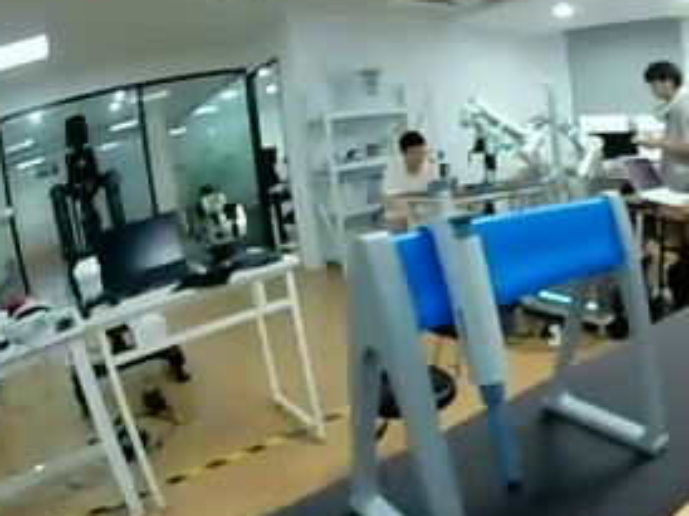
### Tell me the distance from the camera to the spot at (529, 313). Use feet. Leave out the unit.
10

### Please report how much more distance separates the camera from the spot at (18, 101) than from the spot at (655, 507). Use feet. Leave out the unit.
14

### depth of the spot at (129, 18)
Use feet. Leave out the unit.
13

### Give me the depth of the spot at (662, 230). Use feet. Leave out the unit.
9

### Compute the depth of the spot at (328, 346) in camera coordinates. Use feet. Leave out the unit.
10

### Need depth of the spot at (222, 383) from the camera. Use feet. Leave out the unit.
9

